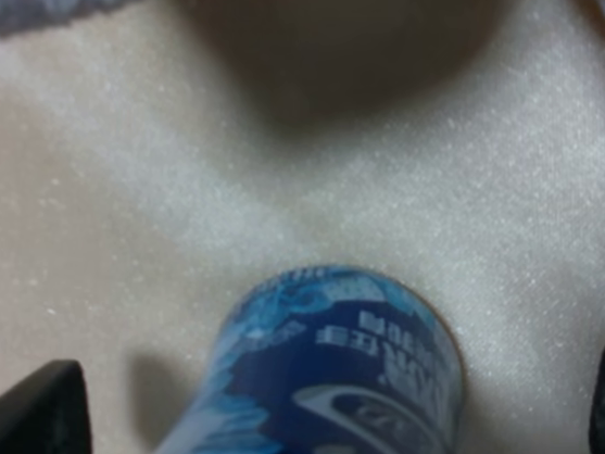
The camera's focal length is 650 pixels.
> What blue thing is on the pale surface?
Container
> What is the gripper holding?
Nothing
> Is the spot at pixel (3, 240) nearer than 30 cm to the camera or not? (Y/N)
Y
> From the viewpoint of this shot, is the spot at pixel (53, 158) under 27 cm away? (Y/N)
Y
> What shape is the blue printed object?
It is roughly cylindrical with a rounded end.
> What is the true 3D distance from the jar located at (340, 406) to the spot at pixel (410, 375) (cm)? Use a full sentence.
The spot at pixel (410, 375) lies at a distance from the jar located at (340, 406) of about 1.9 cm.
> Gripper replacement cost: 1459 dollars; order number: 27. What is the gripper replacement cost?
1459 dollars
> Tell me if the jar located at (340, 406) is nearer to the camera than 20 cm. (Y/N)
Y
